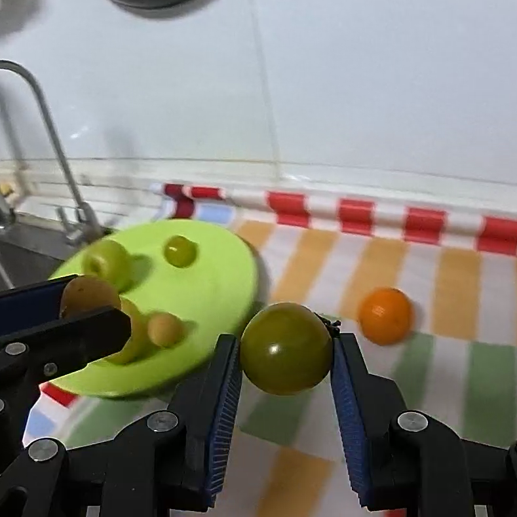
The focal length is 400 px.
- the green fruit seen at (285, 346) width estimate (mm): 27
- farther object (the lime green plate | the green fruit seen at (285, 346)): lime green plate
